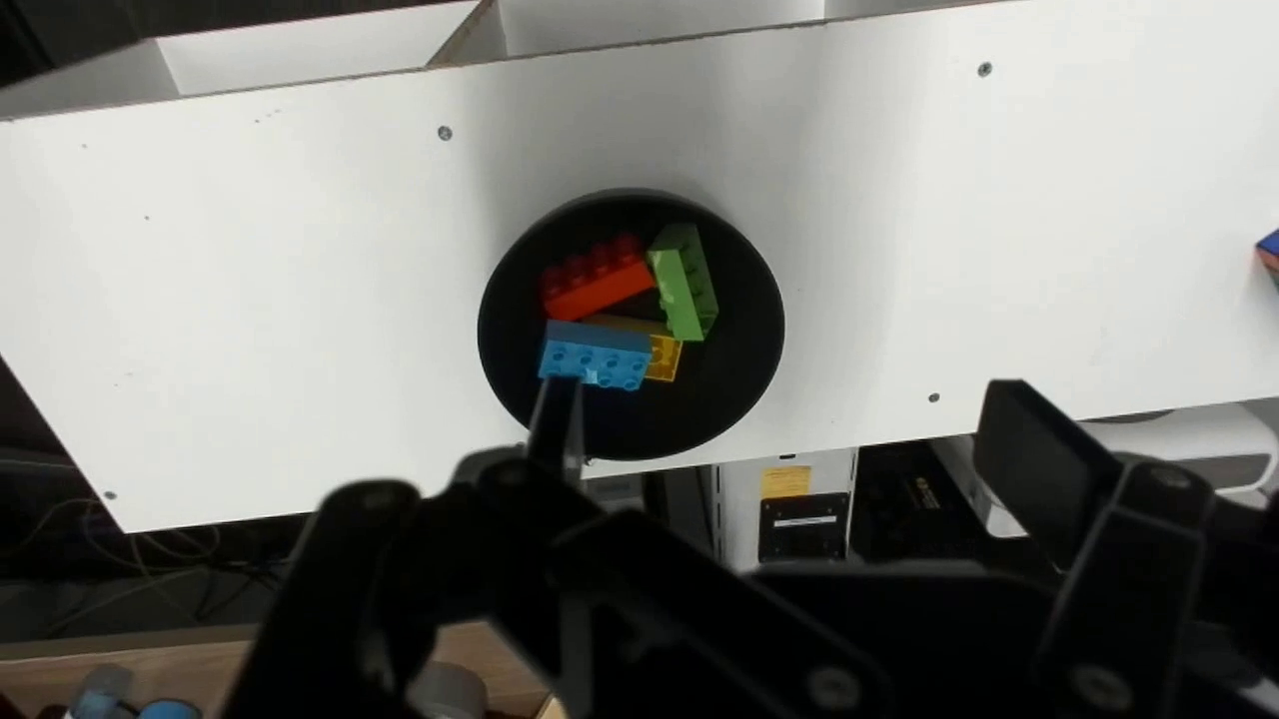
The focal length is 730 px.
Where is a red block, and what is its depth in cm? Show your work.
Location: (597, 278)
Endpoints: (543, 302), (642, 257)
Size in the image = sqrt((642 - 543)**2 + (302 - 257)**2) = 109 px
Physical size ~ 6.5 cm
Depth = focal length * physical size / size in the image = 730 * 6.5 / 109 = 43.5 cm
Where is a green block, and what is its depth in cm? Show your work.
Location: (676, 258)
Endpoints: (667, 226), (699, 340)
Size in the image = sqrt((699 - 667)**2 + (340 - 226)**2) = 118 px
Physical size ~ 7.2 cm
Depth = focal length * physical size / size in the image = 730 * 7.2 / 118 = 44.5 cm
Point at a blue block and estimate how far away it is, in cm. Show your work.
Location: (597, 353)
Endpoints: (542, 347), (647, 363)
Size in the image = sqrt((647 - 542)**2 + (363 - 347)**2) = 106 px
Physical size ~ 6.3 cm
Depth = focal length * physical size / size in the image = 730 * 6.3 / 106 = 43.4 cm
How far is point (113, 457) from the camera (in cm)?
50.5
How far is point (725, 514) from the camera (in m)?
1.12
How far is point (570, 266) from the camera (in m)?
0.44
